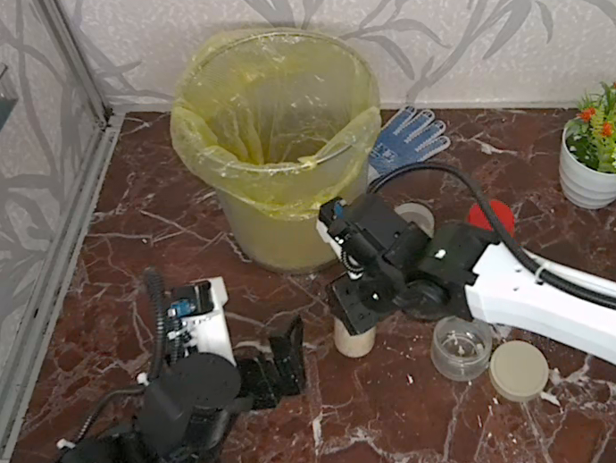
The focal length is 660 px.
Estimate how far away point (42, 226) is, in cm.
108.8
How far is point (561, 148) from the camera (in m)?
1.043
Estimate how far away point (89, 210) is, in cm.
110.6
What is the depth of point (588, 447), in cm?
85.0
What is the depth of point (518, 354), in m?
0.915
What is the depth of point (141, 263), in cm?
102.6
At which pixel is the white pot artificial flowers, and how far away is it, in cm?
(600, 147), 98.6 cm
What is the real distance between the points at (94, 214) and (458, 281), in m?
0.755
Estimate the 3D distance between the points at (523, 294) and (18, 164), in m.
0.841
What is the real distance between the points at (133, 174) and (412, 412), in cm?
63.0
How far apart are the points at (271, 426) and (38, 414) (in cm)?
31.4
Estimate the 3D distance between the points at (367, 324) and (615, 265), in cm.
47.8
